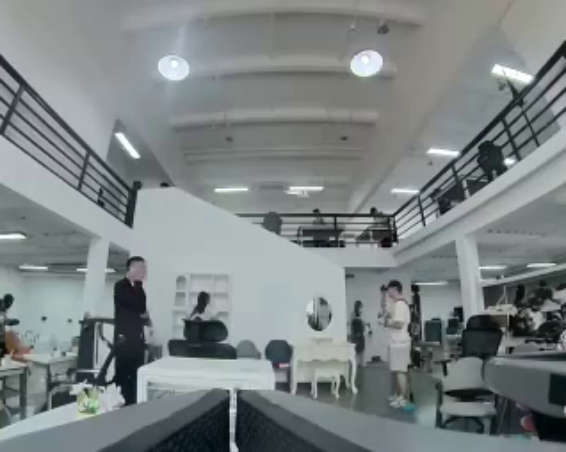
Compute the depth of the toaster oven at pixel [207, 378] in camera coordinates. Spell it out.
seventy-two centimetres
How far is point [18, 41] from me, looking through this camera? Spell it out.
two hundred nine centimetres
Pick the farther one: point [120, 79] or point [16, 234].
point [120, 79]
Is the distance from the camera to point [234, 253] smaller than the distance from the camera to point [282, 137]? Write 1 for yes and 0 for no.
1
